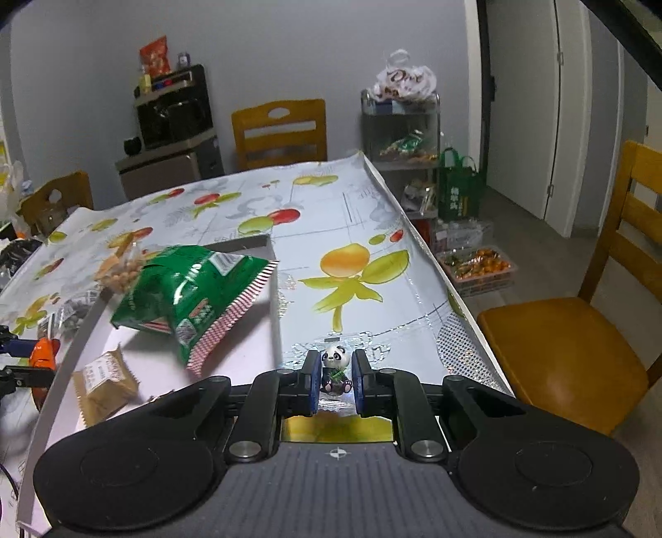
What distance separates the panda sweet at pixel (336, 371) from the camera? Use cm.
=> roughly 13.5 cm
Now find how far the surface at (509, 162) is from the surface at (509, 172). Use cm.
=> roughly 9.7 cm
What's the front-to-back distance from the surface at (269, 202) to the surface at (425, 220), relative to the camera? Use cm.
=> roughly 100.5 cm
What depth does the camera see the surface at (509, 172) at? Use cm.
=> roughly 220.7 cm
